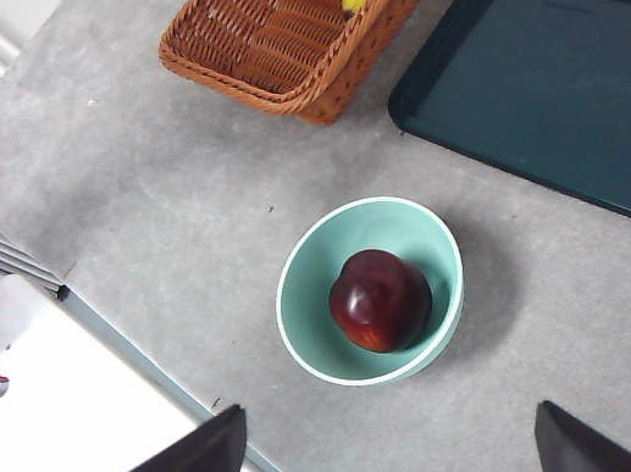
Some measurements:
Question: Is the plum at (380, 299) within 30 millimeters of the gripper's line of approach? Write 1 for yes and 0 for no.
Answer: 0

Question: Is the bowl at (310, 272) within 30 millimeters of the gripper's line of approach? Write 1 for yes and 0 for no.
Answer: 0

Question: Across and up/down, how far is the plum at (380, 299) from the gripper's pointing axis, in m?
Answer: left by 0.007 meters; down by 0.050 meters

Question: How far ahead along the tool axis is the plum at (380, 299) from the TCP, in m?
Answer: roughly 0.192 meters

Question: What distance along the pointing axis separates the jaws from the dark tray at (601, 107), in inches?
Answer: roughly 11.2 inches

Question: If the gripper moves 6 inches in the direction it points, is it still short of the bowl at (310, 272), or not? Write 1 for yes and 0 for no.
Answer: 1

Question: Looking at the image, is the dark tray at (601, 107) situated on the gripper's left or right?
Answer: right

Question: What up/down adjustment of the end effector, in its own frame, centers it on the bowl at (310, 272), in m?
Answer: down by 0.053 meters

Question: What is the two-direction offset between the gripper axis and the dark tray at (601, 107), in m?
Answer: right by 0.141 meters; up by 0.051 meters

